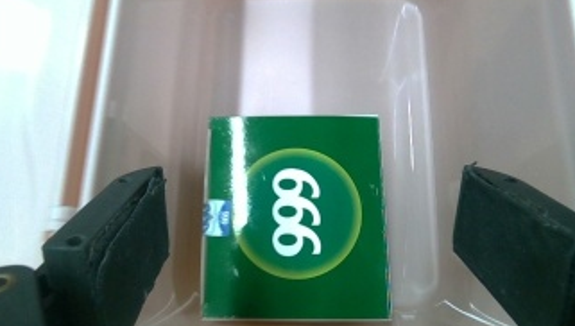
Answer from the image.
**Find a green carton and give the pixel.**
[296, 217]

**What distance separates the spot at pixel [104, 289] from the camera? Answer in a sentence.**
From where the picture was taken, the spot at pixel [104, 289] is about 2.6 in away.

**Could you estimate how far the spot at pixel [312, 65] is from the camera? Answer in a sentence.**
The photo places the spot at pixel [312, 65] at a depth of 10.4 in.

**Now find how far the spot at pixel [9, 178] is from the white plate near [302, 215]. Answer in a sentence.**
I can't tell, because I don't see any white plate.

